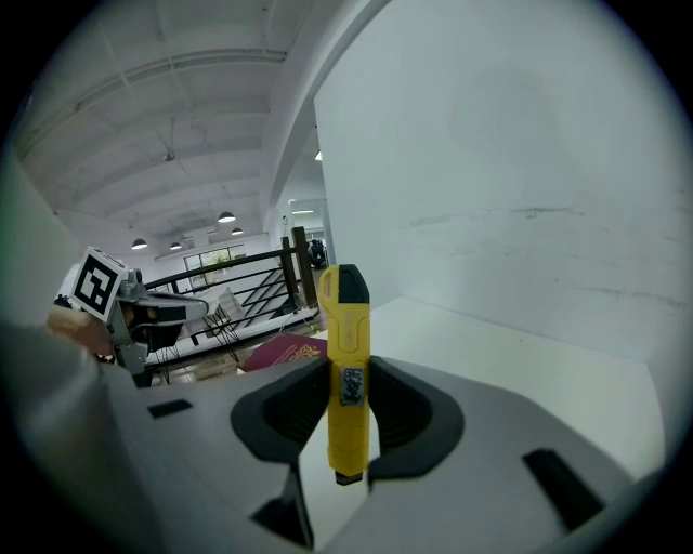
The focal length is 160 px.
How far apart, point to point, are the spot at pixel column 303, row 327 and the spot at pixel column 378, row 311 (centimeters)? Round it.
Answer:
180 centimeters.
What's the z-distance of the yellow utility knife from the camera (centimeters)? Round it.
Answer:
10 centimeters.
